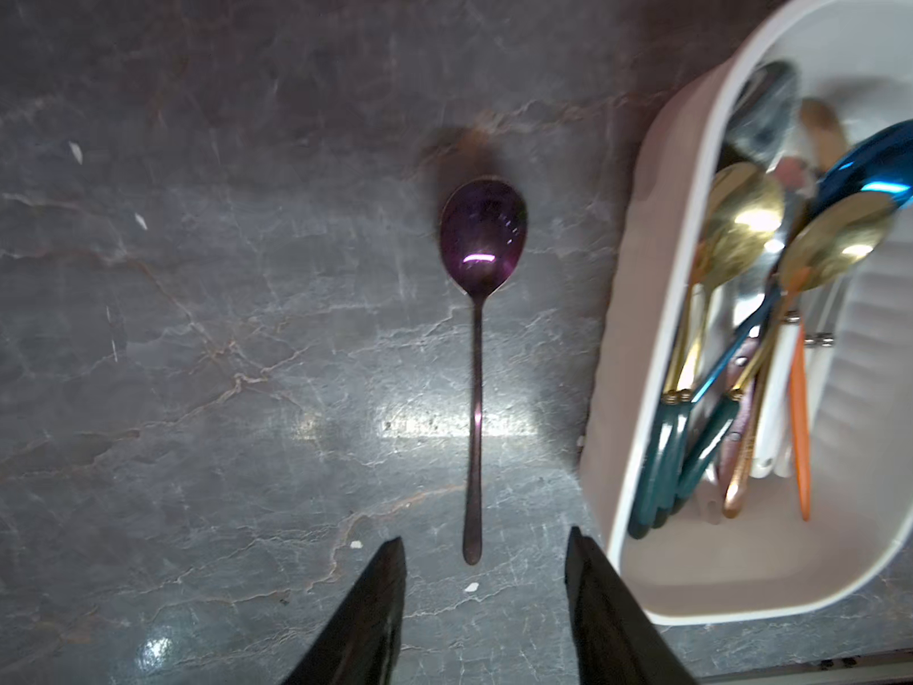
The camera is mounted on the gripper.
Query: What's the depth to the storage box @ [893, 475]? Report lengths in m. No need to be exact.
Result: 0.20
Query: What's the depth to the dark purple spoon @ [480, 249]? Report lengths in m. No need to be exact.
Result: 0.16
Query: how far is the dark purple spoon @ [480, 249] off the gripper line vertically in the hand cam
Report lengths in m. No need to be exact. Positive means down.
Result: -0.05
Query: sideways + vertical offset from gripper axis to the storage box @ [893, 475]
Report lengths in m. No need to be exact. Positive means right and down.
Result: [0.21, 0.06]
